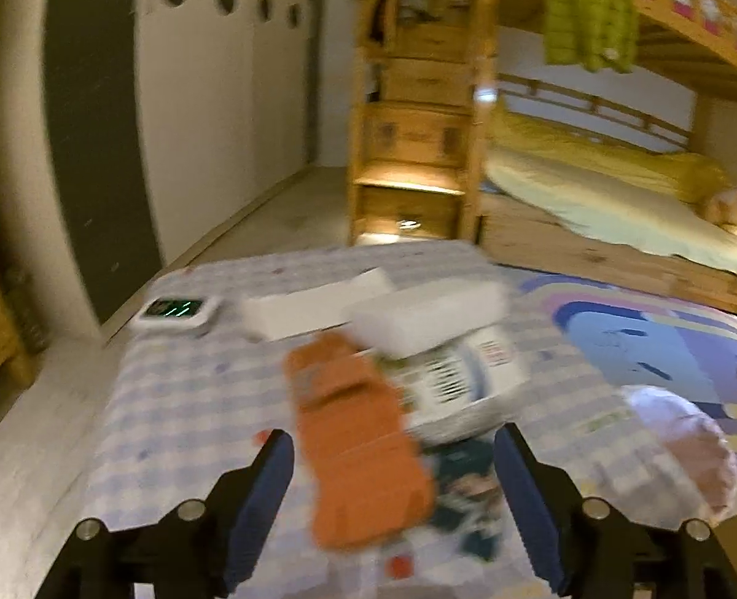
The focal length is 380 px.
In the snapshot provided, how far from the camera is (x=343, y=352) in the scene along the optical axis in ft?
0.85

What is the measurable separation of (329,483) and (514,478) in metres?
0.13

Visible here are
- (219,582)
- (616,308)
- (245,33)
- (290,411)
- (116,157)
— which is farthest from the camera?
(245,33)

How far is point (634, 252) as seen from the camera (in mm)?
1260

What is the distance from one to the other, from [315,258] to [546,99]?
2584 millimetres

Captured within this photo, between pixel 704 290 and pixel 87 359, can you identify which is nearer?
pixel 87 359

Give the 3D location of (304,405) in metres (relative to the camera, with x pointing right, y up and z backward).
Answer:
(-0.043, -0.070, -0.243)

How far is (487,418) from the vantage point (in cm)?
22.8

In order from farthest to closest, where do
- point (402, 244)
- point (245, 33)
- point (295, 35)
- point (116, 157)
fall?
point (295, 35) > point (245, 33) > point (116, 157) > point (402, 244)

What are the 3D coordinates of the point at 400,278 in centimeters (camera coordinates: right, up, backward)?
(3.8, 2.5, -45.1)

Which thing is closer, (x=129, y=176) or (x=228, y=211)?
(x=129, y=176)

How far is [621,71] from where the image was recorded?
1030mm

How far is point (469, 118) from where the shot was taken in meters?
1.50

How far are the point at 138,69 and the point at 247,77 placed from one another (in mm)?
759

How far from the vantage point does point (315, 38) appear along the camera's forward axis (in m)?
2.16

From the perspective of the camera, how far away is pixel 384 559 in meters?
0.18

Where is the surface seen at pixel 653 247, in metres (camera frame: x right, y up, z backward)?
(1.149, 0.253, -1.220)

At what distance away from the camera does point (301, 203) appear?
6.672 feet

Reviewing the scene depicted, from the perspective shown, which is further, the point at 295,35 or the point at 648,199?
the point at 295,35

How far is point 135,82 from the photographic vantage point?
0.89 metres

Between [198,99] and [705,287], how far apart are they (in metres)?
2.33

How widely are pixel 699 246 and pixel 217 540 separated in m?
1.84

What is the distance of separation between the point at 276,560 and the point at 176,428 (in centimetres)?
13.3
